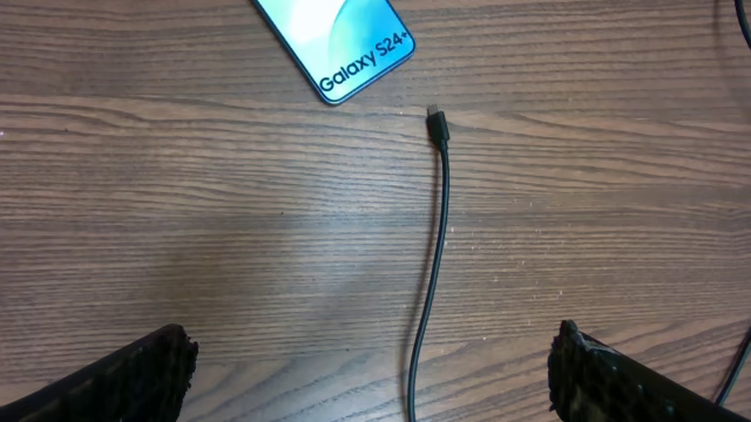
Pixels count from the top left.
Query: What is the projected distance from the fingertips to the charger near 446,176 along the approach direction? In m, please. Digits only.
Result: 0.168
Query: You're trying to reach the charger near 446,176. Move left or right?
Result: right
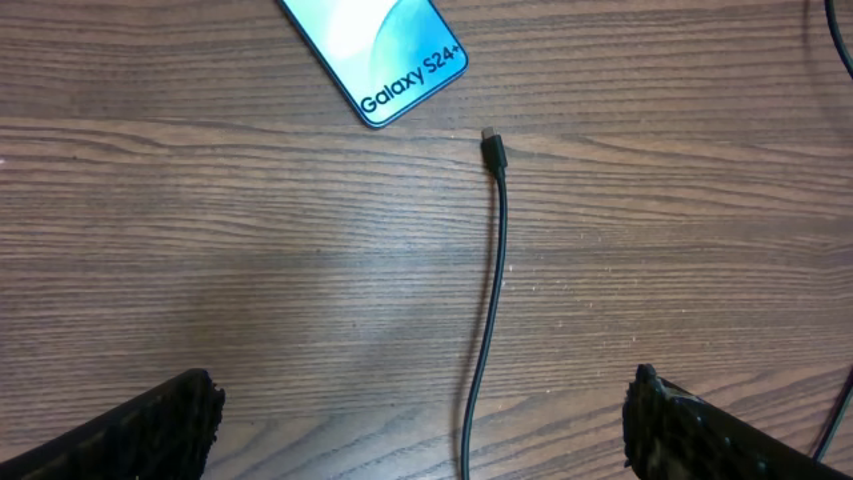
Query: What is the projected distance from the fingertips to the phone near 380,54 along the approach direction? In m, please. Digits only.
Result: 0.200
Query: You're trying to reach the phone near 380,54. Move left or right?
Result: left
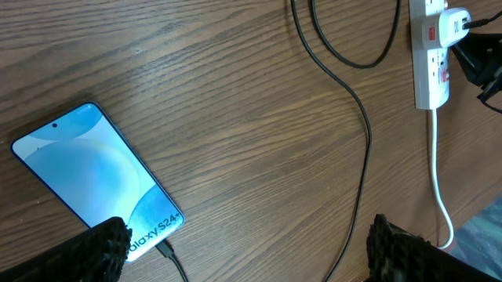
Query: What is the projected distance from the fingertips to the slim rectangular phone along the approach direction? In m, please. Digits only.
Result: 0.126
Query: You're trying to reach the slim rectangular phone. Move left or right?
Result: left
